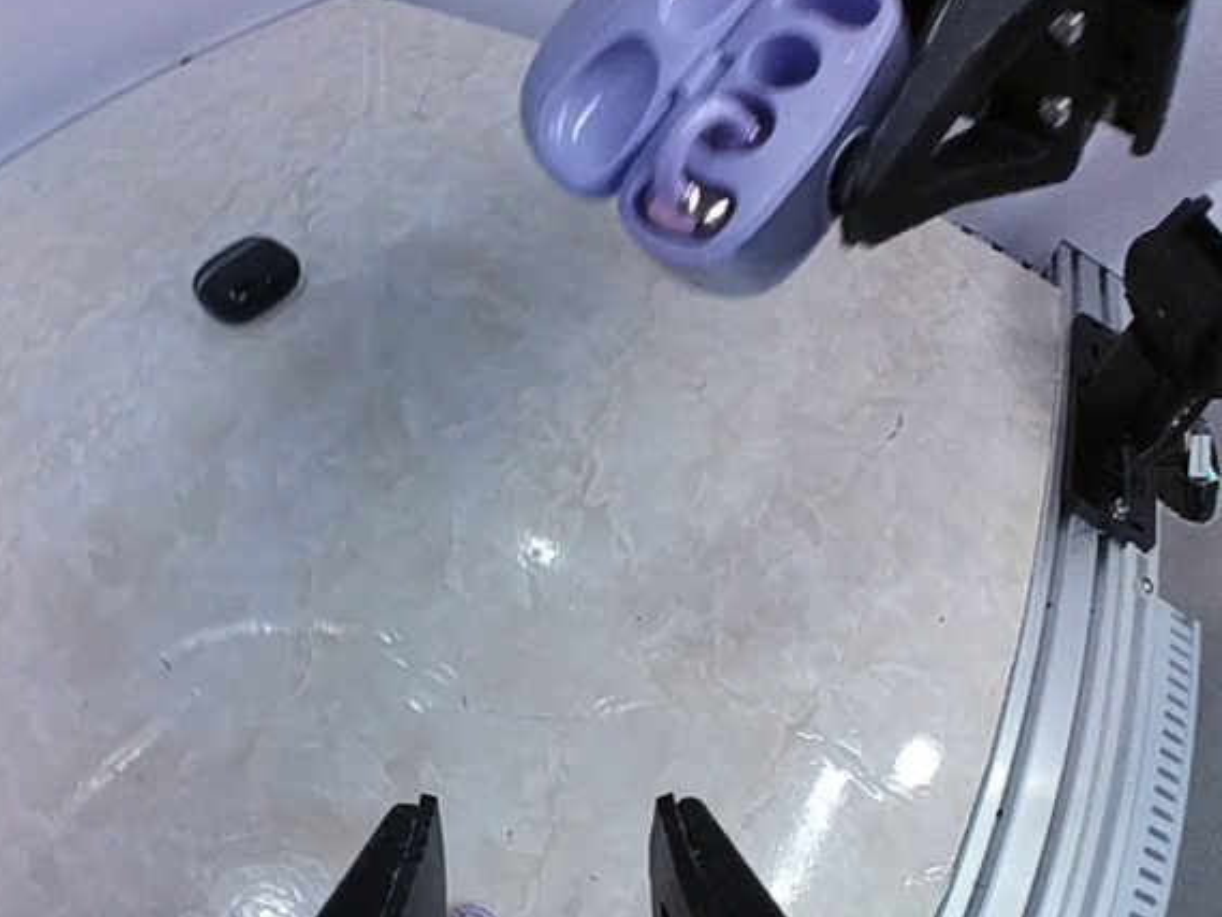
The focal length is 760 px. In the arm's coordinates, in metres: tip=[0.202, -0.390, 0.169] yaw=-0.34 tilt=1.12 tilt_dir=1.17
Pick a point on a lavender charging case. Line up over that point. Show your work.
Lavender charging case: at (679, 24)
Going straight down, the gripper lands at: (488, 908)
Error right in the image ≈ 0.017 m
Error up in the image ≈ 0.107 m
Image right, in the arm's axes = (cos(yaw), sin(yaw)) = (cos(-0.34), sin(-0.34)) = (0.943, -0.333)
Image up, in the arm's axes = (-sin(yaw), cos(yaw)) = (0.333, 0.943)
Move = error right × image right + error up × image up = 0.017 × (0.943, -0.333) + 0.107 × (0.333, 0.943) = (0.052, 0.095) m
Target = tip + move = (0.202, -0.390) + (0.052, 0.095) = (0.254, -0.295) m
Distance to move = √(0.052² + 0.095²) = 0.108 m
Lined up before the move (within 0.02 m)? 0.108 ≥ 0.02, so no
